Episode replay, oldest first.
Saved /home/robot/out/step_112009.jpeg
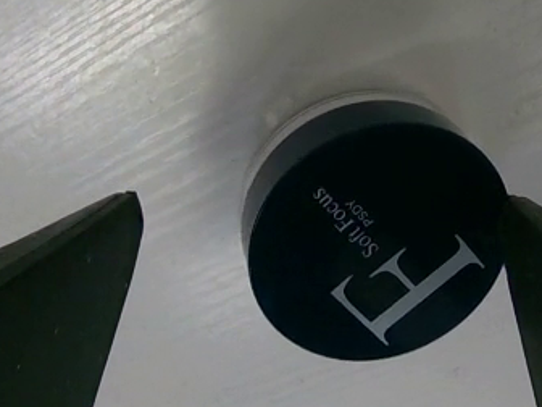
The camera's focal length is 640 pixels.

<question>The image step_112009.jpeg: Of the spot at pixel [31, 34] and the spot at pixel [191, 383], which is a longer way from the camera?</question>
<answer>the spot at pixel [191, 383]</answer>
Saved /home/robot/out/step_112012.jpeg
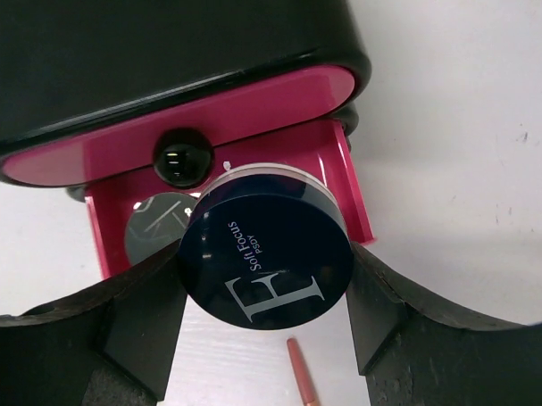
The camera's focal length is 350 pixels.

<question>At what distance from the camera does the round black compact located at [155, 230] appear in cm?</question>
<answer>22.6 cm</answer>
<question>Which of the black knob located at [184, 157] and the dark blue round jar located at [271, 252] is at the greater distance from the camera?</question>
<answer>the black knob</answer>
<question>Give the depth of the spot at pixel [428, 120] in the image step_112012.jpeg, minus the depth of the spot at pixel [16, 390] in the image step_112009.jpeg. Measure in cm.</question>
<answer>21.1 cm</answer>
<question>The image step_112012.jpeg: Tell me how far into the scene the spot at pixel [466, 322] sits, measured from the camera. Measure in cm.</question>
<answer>6.5 cm</answer>
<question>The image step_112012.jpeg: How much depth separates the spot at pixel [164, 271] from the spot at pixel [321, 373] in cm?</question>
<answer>17.5 cm</answer>
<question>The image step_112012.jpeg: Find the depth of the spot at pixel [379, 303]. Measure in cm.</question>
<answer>9.2 cm</answer>
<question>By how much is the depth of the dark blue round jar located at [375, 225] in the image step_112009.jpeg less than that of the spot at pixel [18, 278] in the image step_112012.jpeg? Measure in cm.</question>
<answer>19.2 cm</answer>
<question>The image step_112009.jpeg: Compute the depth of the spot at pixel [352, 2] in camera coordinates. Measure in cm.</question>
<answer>15.6 cm</answer>
